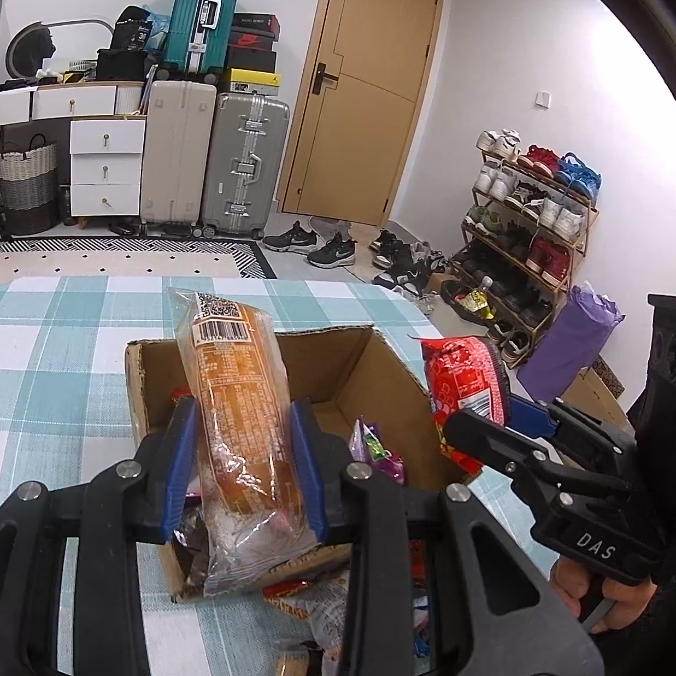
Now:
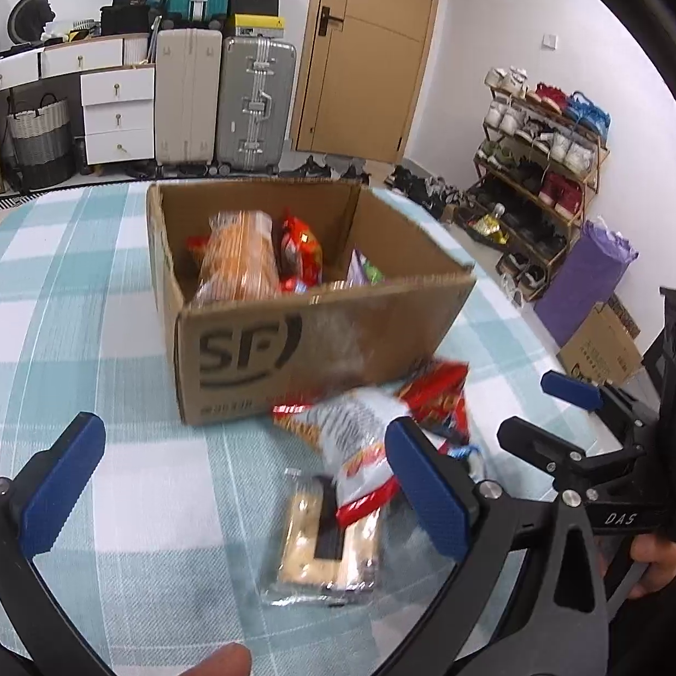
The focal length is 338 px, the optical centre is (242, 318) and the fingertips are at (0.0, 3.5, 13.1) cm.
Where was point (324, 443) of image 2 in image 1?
[312, 623]
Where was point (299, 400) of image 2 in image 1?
[288, 587]
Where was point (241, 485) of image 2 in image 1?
[232, 655]
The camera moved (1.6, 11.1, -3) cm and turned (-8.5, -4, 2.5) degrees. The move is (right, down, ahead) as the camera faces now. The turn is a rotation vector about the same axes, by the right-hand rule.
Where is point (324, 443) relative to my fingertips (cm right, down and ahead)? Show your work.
Match in image 1: (312, 623)
Lens distortion: too large to triangulate
Depth by eye ≈ 22.9 cm
Right of the camera ≈ 6.0 cm
Down from the camera ≈ 9.1 cm
Offset = (right, down, depth) − fingertips = (6.0, 9.1, 22.9) − (0.0, 3.5, 13.1) = (6.0, 5.6, 9.8) cm
Would the fingertips close on that exact spot? no
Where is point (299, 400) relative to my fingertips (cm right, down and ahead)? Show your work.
Match in image 1: (288, 587)
Lens distortion: too large to triangulate
Depth by eye ≈ 26.5 cm
Right of the camera ≈ 4.6 cm
Down from the camera ≈ 6.6 cm
Offset = (right, down, depth) − fingertips = (4.6, 6.6, 26.5) − (0.0, 3.5, 13.1) = (4.6, 3.1, 13.4) cm
Would the fingertips close on that exact spot? no
